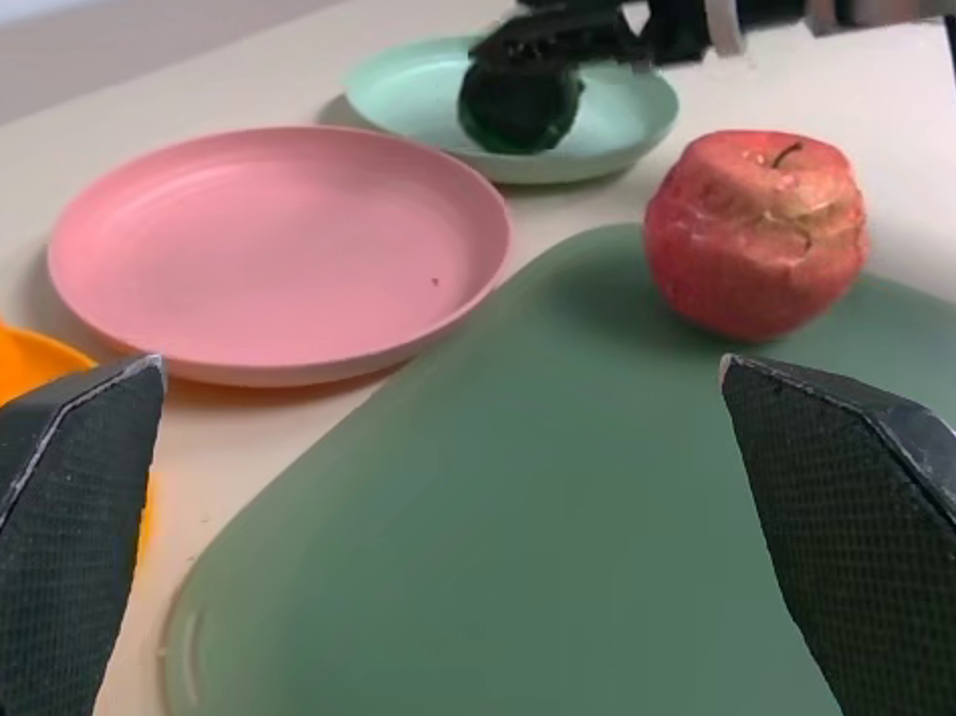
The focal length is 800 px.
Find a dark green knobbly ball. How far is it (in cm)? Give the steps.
Position in the image: (517, 113)
Opposite edges: (458, 107), (575, 115)
Size in the image = sqrt((575 - 458)^2 + (115 - 107)^2) = 117 px
Actual size ≈ 6.0 cm
Distance from the camera = focal length * actual size / size in the image = 800 * 6.0 / 117 = 41.0 cm
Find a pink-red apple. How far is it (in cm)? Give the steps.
Position in the image: (755, 220)
Opposite edges: (756, 132), (756, 339)
Size in the image = 339 - 132 = 207 px
Actual size ≈ 7.4 cm
Distance from the camera = focal length * actual size / size in the image = 800 * 7.4 / 207 = 28.6 cm
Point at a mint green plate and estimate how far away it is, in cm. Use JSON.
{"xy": [404, 89], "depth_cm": 50.1}
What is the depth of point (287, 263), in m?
0.34
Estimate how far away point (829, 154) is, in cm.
27.3
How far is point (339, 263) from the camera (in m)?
0.35
